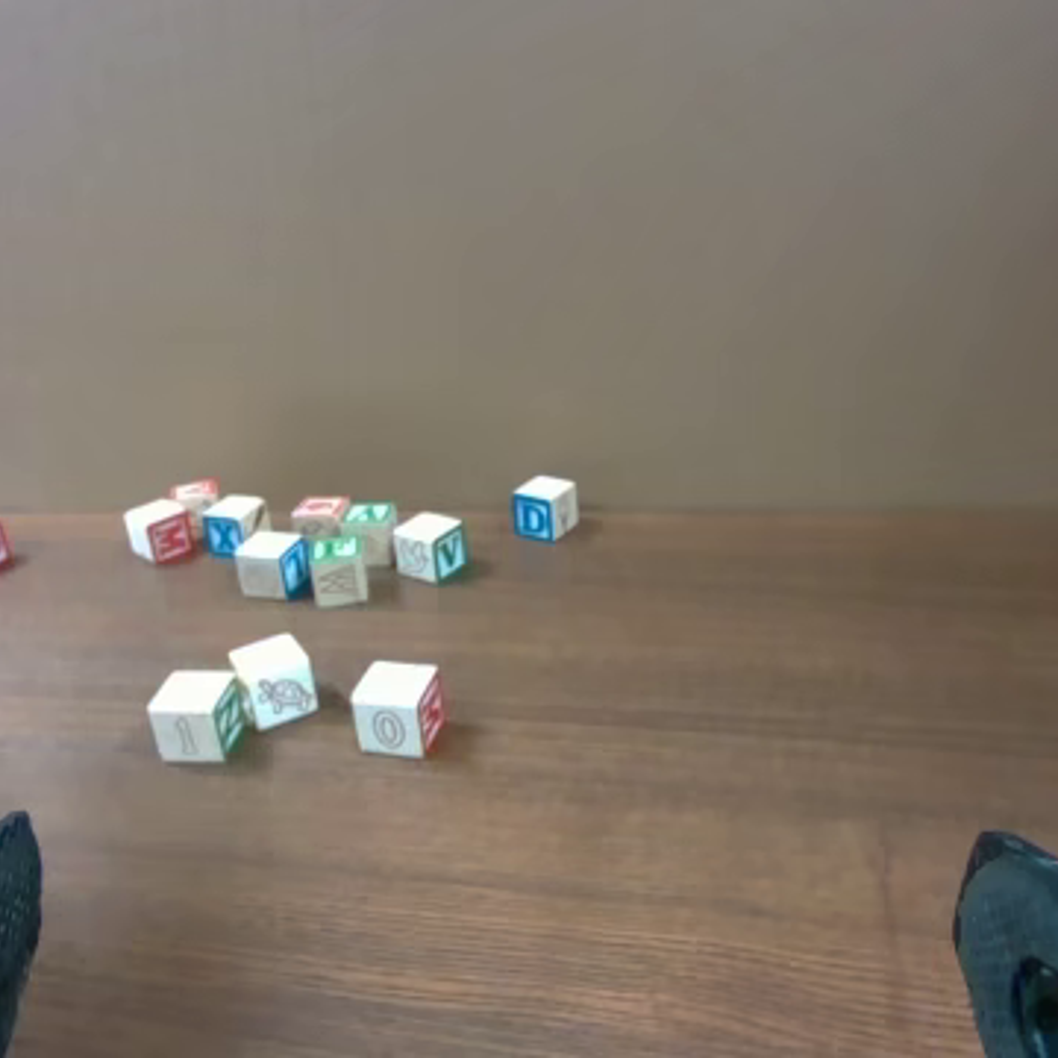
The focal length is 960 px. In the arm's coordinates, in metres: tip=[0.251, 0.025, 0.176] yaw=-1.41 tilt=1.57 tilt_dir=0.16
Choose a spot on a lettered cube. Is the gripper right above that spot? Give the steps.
Lettered cube: pixel (268, 662)
Spot straight below the gripper: below the image
Error right in the image ≈ -0.120 m
Error up in the image ≈ 0.302 m
Image right, in the arm's axes = (cos(yaw), sin(yaw)) = (cos(-1.41), sin(-1.41)) = (0.160, -0.987)
Image up, in the arm's axes = (-sin(yaw), cos(yaw)) = (0.987, 0.160)
Move = error right · image right + error up · image up = -0.120 · (0.160, -0.987) + 0.302 · (0.987, 0.160) = (0.279, 0.167) m
Target = tip + move = (0.251, 0.025) + (0.279, 0.167) = (0.530, 0.192) m
Length of the move = √(0.279² + 0.167²) = 0.325 m
Lined up (within 0.02 m)? 0.325 ≥ 0.02, so no
